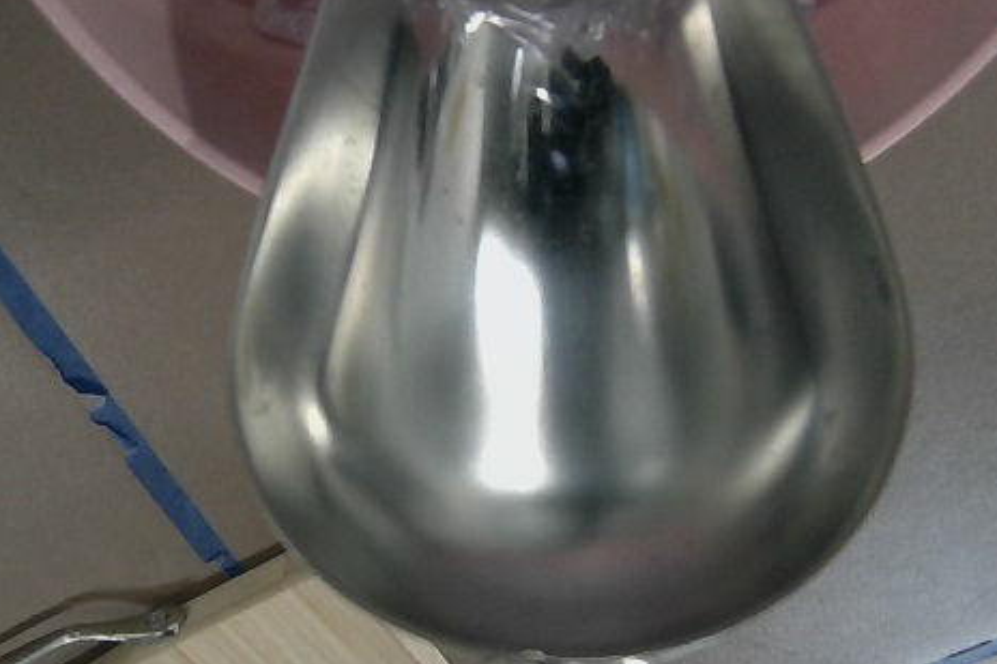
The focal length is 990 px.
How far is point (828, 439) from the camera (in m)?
0.12
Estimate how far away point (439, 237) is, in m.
0.12
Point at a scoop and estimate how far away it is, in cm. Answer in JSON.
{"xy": [572, 329], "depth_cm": 11.5}
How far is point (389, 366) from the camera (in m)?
0.12
